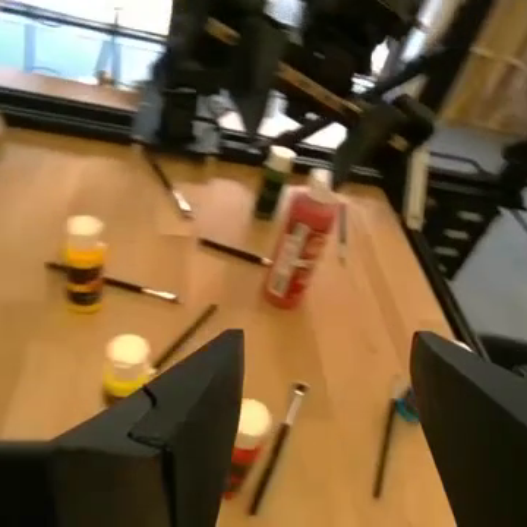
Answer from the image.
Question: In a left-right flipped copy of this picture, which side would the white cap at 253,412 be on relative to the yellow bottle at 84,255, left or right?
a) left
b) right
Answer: a) left

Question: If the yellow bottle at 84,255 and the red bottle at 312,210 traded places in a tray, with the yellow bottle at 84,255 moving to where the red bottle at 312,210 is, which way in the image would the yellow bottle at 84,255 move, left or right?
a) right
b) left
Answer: a) right

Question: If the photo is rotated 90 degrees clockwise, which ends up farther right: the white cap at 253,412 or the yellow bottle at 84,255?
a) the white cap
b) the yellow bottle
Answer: b) the yellow bottle

